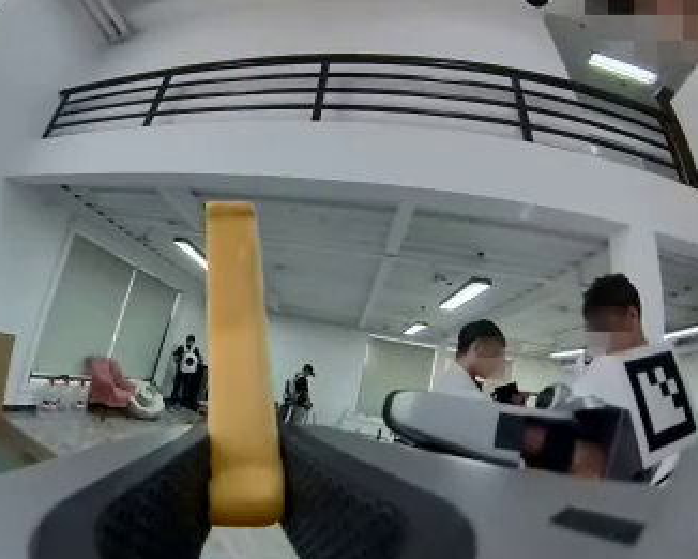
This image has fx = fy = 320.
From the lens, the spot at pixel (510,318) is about 17.2ft away.
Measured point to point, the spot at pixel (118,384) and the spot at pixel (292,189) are 14.1ft apart.
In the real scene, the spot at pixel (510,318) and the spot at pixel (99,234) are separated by 21.0ft, point to point.
